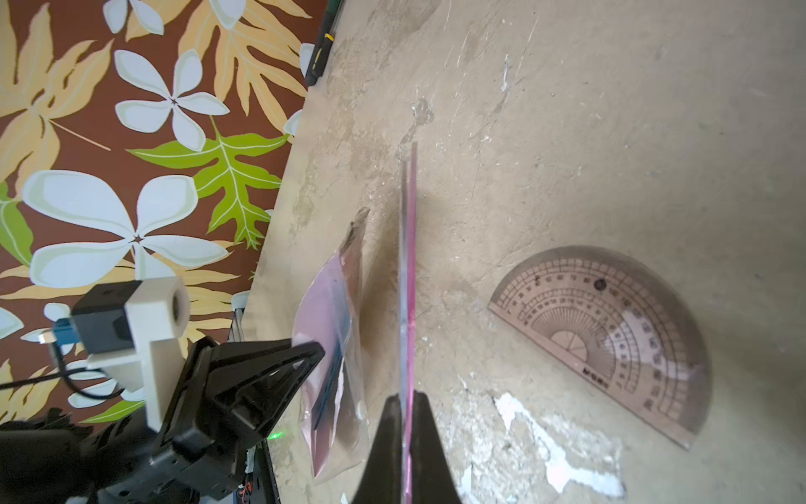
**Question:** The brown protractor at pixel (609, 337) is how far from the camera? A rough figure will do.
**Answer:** About 13cm from the camera.

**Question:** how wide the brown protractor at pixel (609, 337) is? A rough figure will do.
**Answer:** Maybe 5cm.

